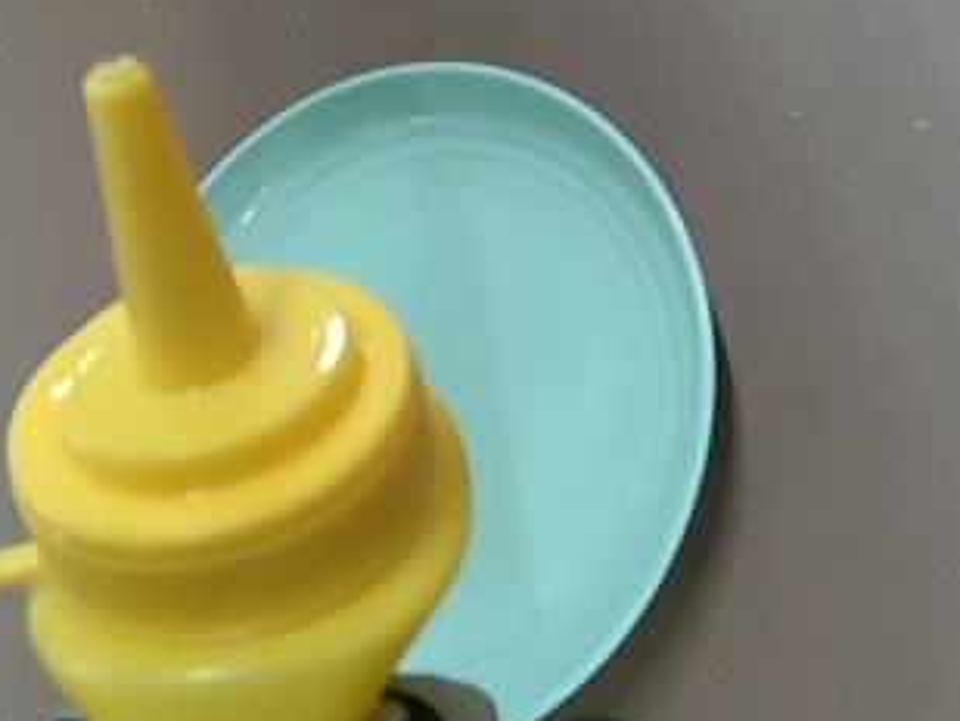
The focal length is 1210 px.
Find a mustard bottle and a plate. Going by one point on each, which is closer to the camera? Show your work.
Mustard bottle: pixel (237, 458), depth ≈ 9.5 cm
Plate: pixel (458, 188), depth ≈ 36.6 cm
Compare the depths: 9.5 < 36.6
Closer: mustard bottle
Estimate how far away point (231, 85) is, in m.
0.444
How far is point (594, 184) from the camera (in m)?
0.336
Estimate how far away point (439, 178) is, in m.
0.369
